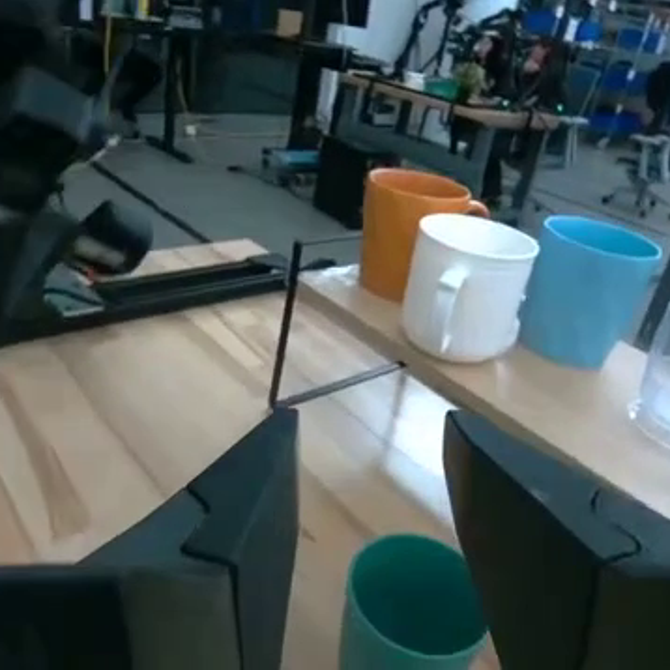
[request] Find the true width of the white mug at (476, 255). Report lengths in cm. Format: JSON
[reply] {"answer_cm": 8.2}
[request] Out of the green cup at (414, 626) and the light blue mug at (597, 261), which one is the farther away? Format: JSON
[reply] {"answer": "light blue mug"}
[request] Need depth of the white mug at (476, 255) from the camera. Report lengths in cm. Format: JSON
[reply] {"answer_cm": 40.8}
